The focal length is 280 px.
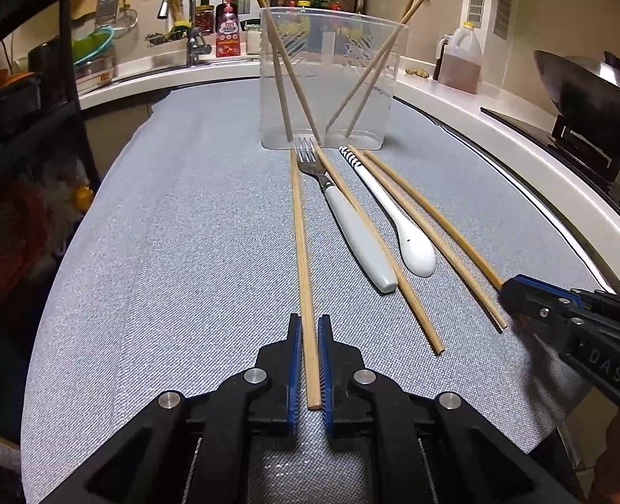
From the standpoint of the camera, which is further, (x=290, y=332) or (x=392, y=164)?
(x=392, y=164)

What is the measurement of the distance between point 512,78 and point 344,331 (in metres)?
1.102

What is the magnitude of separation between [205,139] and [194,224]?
169 mm

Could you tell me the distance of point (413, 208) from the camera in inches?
8.12

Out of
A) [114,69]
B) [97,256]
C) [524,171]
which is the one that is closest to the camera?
[97,256]

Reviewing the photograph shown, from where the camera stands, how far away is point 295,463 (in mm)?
83

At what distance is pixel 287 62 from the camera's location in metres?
0.217

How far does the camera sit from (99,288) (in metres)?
0.132

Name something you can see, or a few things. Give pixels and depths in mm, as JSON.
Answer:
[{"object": "grey mat", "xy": [174, 253], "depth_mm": 159}]

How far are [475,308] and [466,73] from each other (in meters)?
0.855

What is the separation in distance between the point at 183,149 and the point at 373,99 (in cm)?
21.8

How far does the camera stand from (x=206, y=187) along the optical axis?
216 millimetres

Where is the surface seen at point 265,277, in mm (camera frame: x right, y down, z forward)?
(-24, 14, 151)

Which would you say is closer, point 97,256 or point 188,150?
point 97,256

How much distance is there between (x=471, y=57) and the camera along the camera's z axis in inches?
23.04

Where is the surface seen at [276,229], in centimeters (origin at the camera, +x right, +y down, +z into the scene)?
(-2.2, -1.5, 18.3)

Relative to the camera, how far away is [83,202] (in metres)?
0.628

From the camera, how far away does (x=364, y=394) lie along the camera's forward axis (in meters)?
0.071
